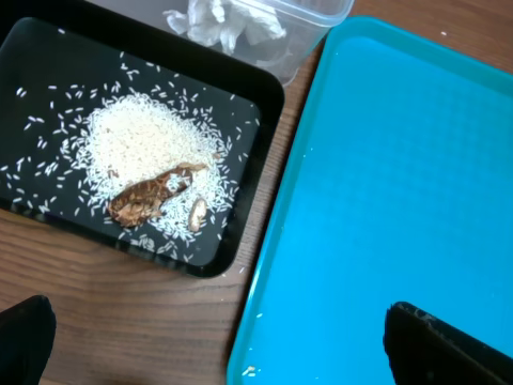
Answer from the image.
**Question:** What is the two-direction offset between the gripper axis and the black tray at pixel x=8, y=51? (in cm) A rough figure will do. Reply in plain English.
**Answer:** Move the gripper 19 centimeters left and 5 centimeters up.

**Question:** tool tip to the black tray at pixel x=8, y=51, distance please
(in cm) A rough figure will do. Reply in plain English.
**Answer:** 33 centimeters from the fingertips.

